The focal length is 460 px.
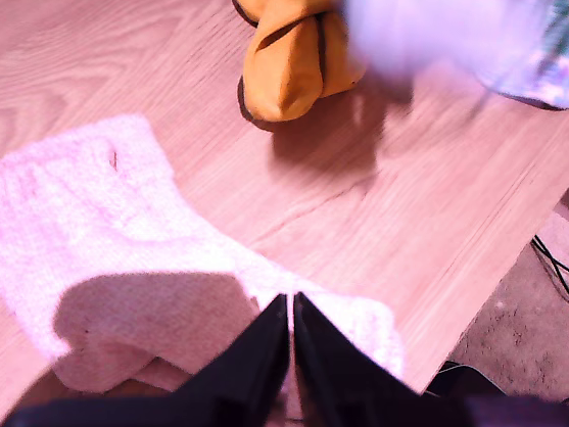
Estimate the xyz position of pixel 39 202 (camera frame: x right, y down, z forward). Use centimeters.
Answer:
(-12.9, -0.6, 24.2)

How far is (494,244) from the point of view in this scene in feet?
0.94

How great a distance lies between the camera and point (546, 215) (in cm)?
29.9

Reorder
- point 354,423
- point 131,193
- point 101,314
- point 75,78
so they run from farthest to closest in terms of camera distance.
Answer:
point 75,78 → point 131,193 → point 101,314 → point 354,423

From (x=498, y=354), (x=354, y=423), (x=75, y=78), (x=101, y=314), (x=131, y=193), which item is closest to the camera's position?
(x=354, y=423)

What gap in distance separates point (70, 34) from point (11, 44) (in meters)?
0.04

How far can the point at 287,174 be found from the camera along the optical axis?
0.952 ft

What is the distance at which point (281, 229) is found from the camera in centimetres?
27.4

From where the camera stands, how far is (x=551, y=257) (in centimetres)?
120.0

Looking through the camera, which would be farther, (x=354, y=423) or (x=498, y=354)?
(x=498, y=354)

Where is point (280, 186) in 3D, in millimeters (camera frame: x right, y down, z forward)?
(-3, -17, 286)

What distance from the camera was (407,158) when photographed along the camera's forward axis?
0.30 m

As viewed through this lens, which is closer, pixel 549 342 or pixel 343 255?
pixel 343 255

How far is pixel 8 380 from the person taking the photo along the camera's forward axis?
22.4cm

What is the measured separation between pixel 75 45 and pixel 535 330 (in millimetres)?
1159

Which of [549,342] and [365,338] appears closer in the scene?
[365,338]

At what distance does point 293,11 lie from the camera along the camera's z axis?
0.29 meters

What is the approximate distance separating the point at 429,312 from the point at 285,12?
200 millimetres

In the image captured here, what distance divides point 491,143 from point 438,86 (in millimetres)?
56

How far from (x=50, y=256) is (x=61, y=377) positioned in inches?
2.27

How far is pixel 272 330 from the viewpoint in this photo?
0.348ft

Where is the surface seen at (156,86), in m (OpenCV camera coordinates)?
(-0.086, -0.085, 0.307)

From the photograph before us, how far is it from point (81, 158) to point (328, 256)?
5.88 inches
